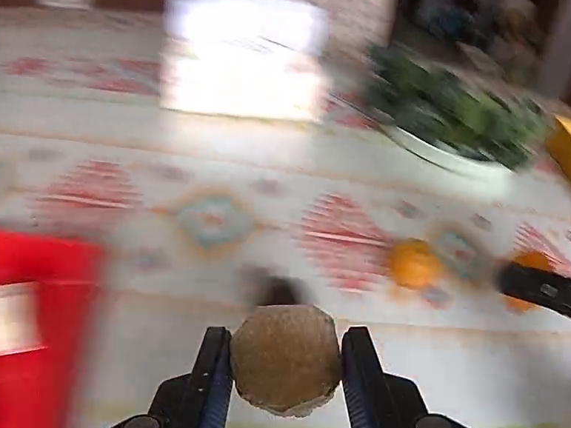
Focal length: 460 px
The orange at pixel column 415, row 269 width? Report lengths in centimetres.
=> 3.4 centimetres.
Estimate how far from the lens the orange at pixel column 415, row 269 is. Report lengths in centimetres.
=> 27.4 centimetres.
